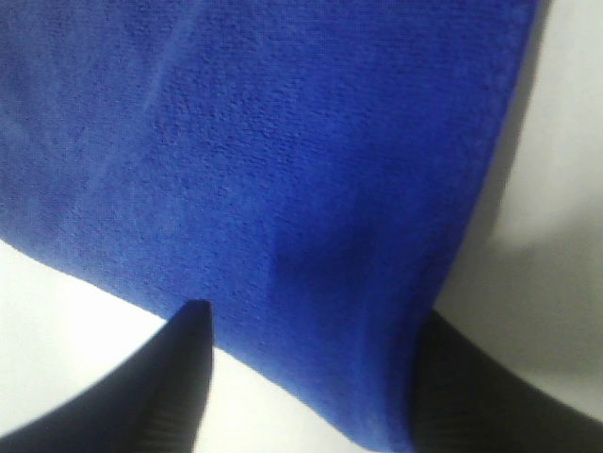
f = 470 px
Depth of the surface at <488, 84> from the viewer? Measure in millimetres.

93 millimetres

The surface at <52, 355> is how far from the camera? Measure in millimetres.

247 millimetres

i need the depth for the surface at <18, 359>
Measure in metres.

0.274 metres

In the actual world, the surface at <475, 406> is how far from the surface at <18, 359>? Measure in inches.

10.9 inches

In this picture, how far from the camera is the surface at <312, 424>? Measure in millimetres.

156 millimetres

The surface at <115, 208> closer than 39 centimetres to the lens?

Yes

